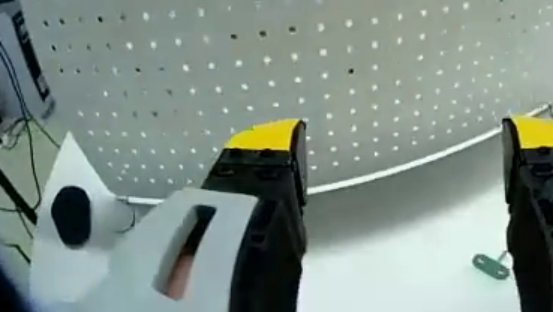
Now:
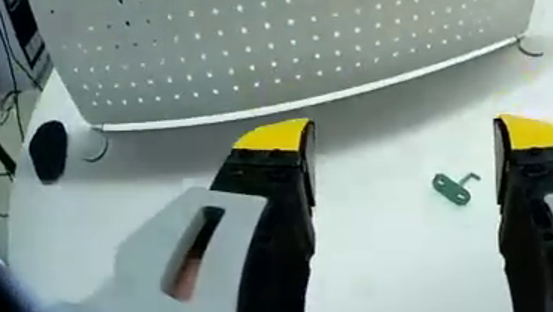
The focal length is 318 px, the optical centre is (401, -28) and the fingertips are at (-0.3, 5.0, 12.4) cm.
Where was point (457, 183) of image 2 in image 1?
[496, 260]
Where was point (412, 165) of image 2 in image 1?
[445, 248]
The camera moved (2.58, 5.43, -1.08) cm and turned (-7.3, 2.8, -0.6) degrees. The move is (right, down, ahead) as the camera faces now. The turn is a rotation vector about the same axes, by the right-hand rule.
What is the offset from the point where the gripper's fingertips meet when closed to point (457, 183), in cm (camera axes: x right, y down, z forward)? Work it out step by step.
Same point in image 1: (496, 260)
Lens distortion: too large to triangulate
Depth by eye ≈ 27.1 cm
Right of the camera ≈ 5.8 cm
Down from the camera ≈ 21.7 cm
Offset = (right, down, depth) − fingertips = (5.8, 21.7, 27.1) − (-0.3, 5.0, 12.4) = (6.1, 16.7, 14.7) cm
Between the fingers? no
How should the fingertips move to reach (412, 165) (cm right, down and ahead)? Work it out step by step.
Same point in image 1: (445, 248)
Lens distortion: too large to triangulate
Depth by eye ≈ 29.6 cm
Right of the camera ≈ 1.2 cm
Down from the camera ≈ 20.7 cm
Offset = (right, down, depth) − fingertips = (1.2, 20.7, 29.6) − (-0.3, 5.0, 12.4) = (1.5, 15.7, 17.2) cm
Between the fingers? no
